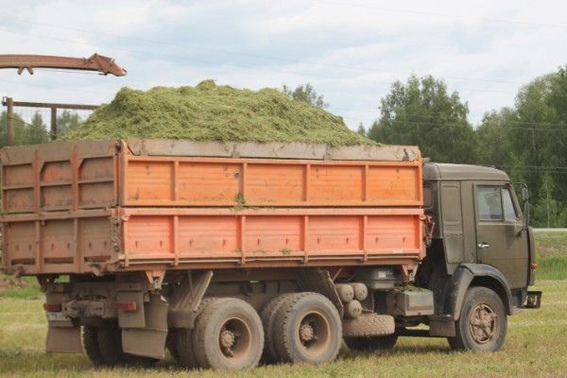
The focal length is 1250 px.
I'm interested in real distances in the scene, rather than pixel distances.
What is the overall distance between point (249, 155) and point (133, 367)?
3.14 metres

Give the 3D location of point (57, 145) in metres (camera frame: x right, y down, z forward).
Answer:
(-2.72, -0.53, 14.95)

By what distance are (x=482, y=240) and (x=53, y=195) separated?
6512 mm

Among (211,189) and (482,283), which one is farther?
(482,283)

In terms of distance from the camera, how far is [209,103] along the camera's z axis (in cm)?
1630

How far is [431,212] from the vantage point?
17906mm

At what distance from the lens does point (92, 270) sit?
1430cm

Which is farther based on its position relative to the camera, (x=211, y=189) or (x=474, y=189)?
(x=474, y=189)

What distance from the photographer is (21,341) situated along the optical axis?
1914cm

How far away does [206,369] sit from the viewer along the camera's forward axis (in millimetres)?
14719

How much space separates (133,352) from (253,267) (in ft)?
6.09

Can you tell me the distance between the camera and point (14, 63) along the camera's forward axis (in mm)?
18719

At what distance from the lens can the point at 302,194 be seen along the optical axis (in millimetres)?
15805

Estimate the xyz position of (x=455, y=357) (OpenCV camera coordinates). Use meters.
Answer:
(2.28, 2.24, 16.55)

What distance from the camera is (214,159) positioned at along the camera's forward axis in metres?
15.0

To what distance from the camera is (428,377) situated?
13508 millimetres

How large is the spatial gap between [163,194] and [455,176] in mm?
5327

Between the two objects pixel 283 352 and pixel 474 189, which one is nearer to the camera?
pixel 283 352

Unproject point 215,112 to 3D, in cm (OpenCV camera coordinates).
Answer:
(-86, -97, 1587)

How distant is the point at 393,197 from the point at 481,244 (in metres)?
2.08

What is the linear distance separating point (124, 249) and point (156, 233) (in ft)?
1.74
